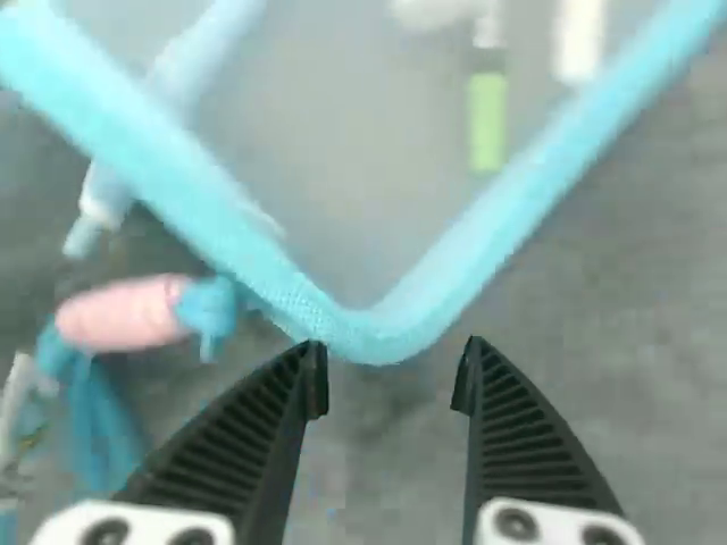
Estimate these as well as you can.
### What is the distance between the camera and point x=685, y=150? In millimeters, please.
153 mm.

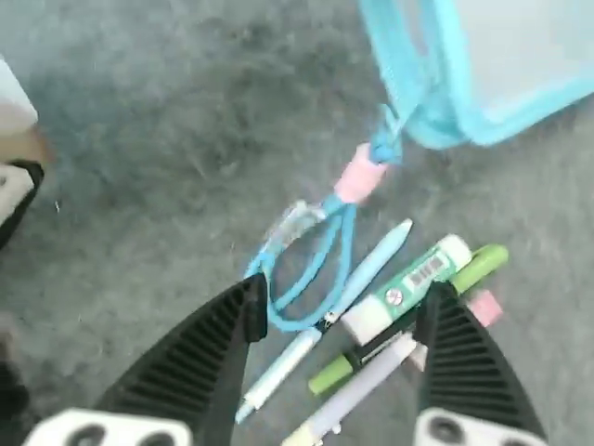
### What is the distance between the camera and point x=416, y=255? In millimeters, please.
247 mm.

